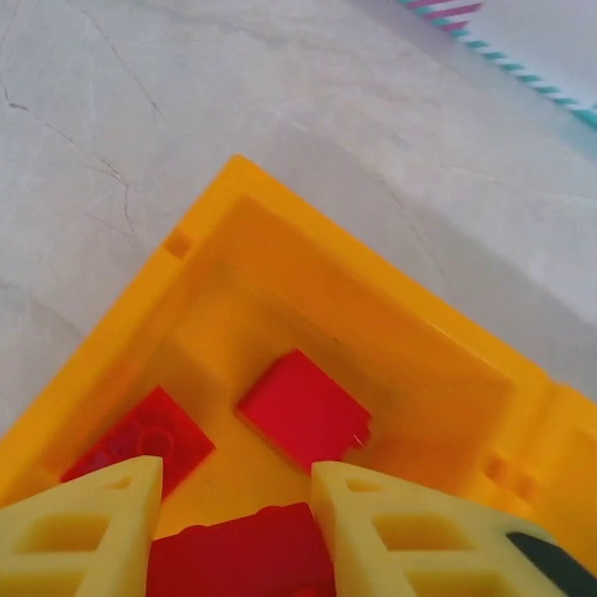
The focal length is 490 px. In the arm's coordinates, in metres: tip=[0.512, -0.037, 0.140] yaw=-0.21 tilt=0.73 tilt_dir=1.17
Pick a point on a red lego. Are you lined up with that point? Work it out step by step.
Red lego: at (241, 554)
Spot straight below the gripper: (198, 460)
Error right in the image ≈ -0.001 m
Error up in the image ≈ -0.009 m
Image right, in the arm's axes = (cos(yaw), sin(yaw)) = (cos(-0.21), sin(-0.21)) = (0.978, -0.208)
Image up, in the arm's axes = (-sin(yaw), cos(yaw)) = (0.208, 0.978)
Move = error right × image right + error up × image up = -0.001 × (0.978, -0.208) + (-0.009) × (0.208, 0.978) = (-0.003, -0.009) m
New position = tip + move = (0.512, -0.037) + (-0.003, -0.009) = (0.509, -0.046) m
Distance to move = √((-0.003)² + (-0.009)²) = 0.009 m
Lined up (within 0.02 m)? 0.009 < 0.02, so yes
